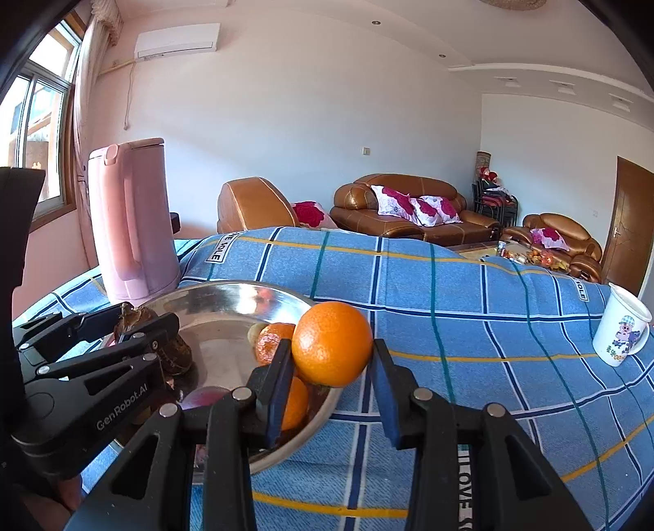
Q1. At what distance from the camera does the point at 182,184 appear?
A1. Somewhere near 188.3 centimeters.

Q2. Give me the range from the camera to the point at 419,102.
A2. Its depth is about 261.7 centimeters.

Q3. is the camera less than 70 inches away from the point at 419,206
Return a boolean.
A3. false

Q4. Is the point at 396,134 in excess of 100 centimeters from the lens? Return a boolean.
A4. true

